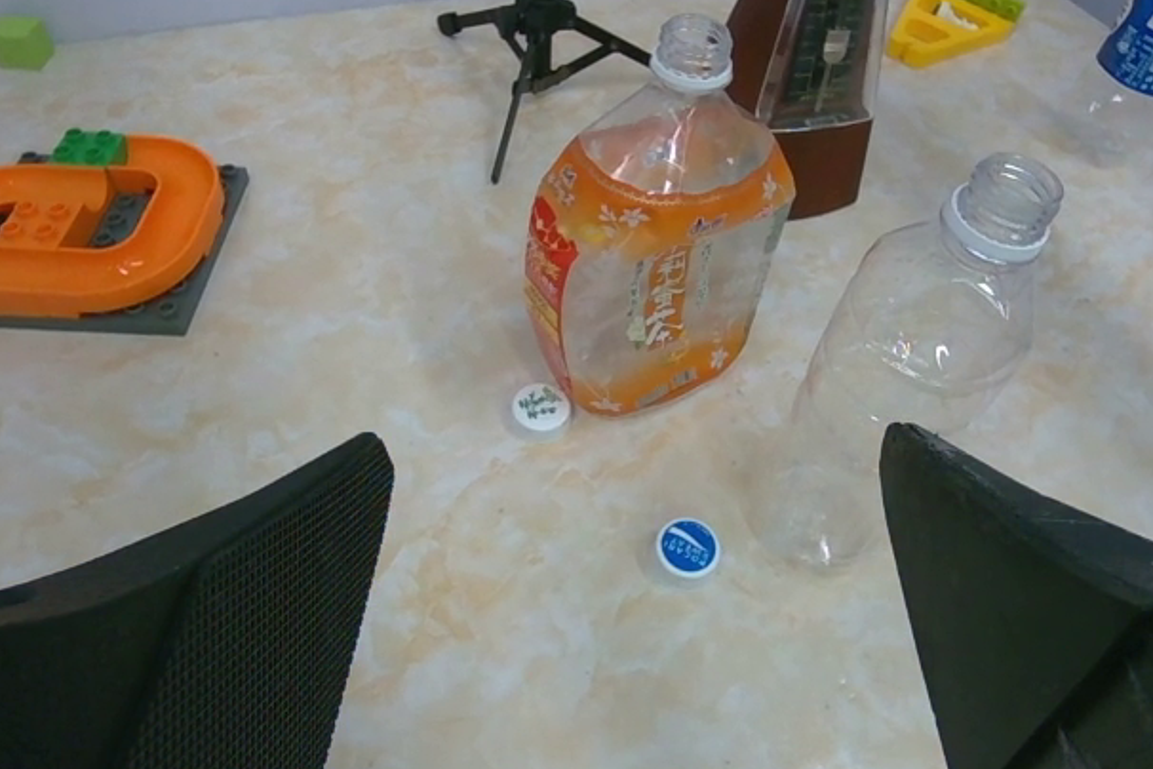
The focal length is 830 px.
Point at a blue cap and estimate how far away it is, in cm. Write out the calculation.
Position in the image: (687, 547)
Edge pixels: (657, 548), (718, 548)
Span in the image = 718 - 657 = 61 px
True span ≈ 2.7 cm
Depth = focal length * true span / span in the image = 830 * 2.7 / 61 = 36.7 cm
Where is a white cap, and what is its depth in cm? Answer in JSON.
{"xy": [537, 408], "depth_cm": 40.9}
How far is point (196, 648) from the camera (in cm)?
8.1
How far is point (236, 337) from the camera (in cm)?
42.8
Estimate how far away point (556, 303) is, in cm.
35.6
